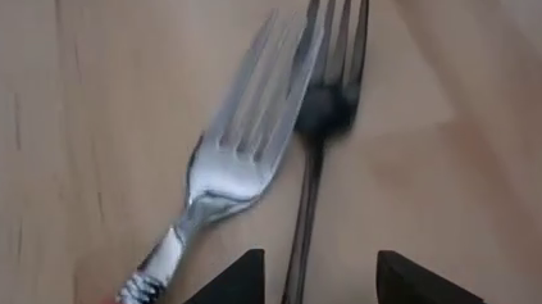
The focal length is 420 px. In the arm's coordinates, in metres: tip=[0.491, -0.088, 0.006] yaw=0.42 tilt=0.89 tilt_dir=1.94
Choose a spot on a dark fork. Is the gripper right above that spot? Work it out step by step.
Dark fork: pixel (326, 118)
Where the gripper would land: (327, 286)
Gap right in the image ≈ 0.001 m
Gap up in the image ≈ 0.056 m
Image right, in the arm's axes = (cos(yaw), sin(yaw)) = (cos(0.42), sin(0.42)) = (0.913, 0.408)
Image up, in the arm's axes = (-sin(yaw), cos(yaw)) = (-0.408, 0.913)
Move = gap right × image right + gap up × image up = 0.001 × (0.913, 0.408) + 0.056 × (-0.408, 0.913) = (-0.022, 0.052) m
Goal = tip + move = (0.491, -0.088) + (-0.022, 0.052) = (0.469, -0.036) m
Length of the move = √((-0.022)² + 0.052²) = 0.056 m
Lined up (within 0.02 m)? 0.056 ≥ 0.02, so no
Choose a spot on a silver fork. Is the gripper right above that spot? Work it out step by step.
Silver fork: pixel (241, 146)
Where the gripper would land: (327, 286)
Gap right in the image ≈ -0.027 m
Gap up in the image ≈ 0.044 m
Image right, in the arm's axes = (cos(yaw), sin(yaw)) = (cos(0.42), sin(0.42)) = (0.913, 0.408)
Image up, in the arm's axes = (-sin(yaw), cos(yaw)) = (-0.408, 0.913)
Move = gap right × image right + gap up × image up = -0.027 × (0.913, 0.408) + 0.044 × (-0.408, 0.913) = (-0.043, 0.029) m
Goal = tip + move = (0.491, -0.088) + (-0.043, 0.029) = (0.448, -0.059) m
Length of the move = √((-0.043)² + 0.029²) = 0.052 m
Lined up (within 0.02 m)? 0.052 ≥ 0.02, so no
